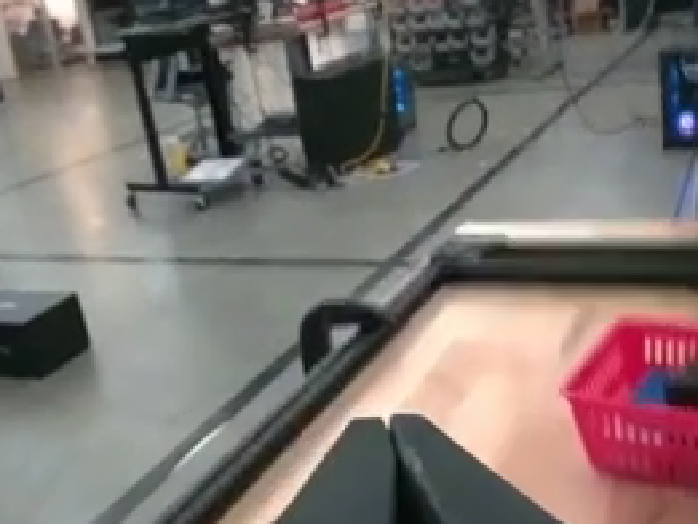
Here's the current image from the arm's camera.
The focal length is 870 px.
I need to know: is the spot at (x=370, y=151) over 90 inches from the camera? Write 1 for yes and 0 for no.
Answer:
1
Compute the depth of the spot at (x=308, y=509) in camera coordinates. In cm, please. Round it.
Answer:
8 centimeters
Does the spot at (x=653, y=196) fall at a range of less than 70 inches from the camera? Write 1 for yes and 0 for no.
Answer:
0
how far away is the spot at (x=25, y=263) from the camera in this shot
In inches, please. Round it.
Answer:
160 inches
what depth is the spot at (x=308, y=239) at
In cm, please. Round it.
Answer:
375 centimeters
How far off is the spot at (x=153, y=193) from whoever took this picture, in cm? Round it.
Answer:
490 centimeters
